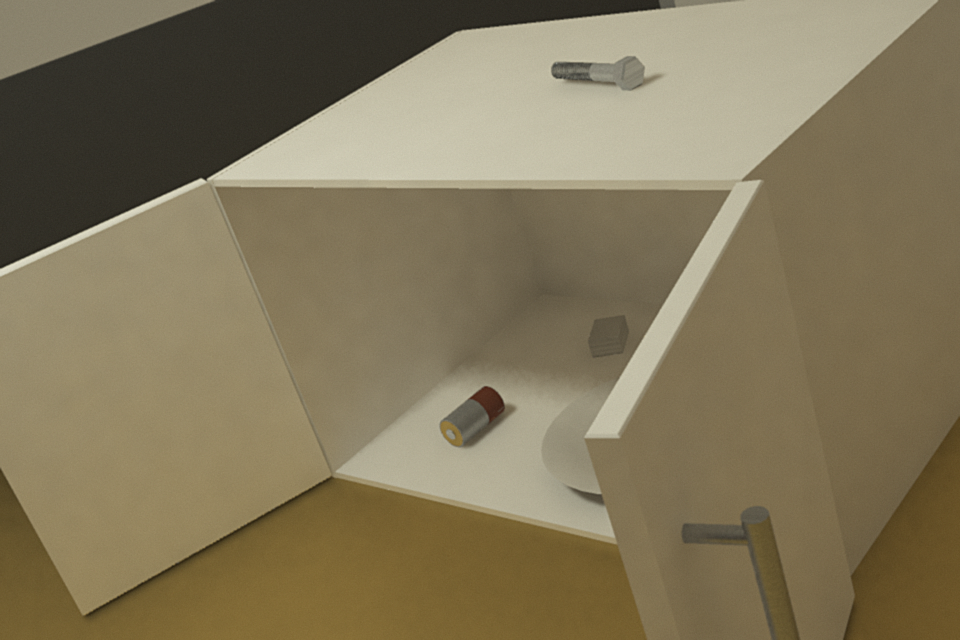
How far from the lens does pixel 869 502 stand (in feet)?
2.453

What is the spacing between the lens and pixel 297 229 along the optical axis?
96.5 cm

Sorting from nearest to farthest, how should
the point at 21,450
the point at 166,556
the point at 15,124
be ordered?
the point at 21,450
the point at 166,556
the point at 15,124

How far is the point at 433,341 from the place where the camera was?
108.5cm

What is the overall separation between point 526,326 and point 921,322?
426 millimetres

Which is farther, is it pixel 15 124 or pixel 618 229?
pixel 15 124

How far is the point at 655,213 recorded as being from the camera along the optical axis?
1.051 m

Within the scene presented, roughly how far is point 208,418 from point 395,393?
6.72 inches

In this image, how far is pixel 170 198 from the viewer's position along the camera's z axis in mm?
895

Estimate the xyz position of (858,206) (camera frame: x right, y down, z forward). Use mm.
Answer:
(213, -64, 708)

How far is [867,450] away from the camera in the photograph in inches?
29.15

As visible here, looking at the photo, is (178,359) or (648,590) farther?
(178,359)

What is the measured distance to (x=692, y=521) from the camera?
0.502 meters

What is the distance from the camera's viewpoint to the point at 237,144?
1489 mm

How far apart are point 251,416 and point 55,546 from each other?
0.169m

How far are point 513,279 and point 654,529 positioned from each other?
69.8 centimetres

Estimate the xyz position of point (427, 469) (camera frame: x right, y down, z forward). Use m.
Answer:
(-0.041, 0.115, 0.973)
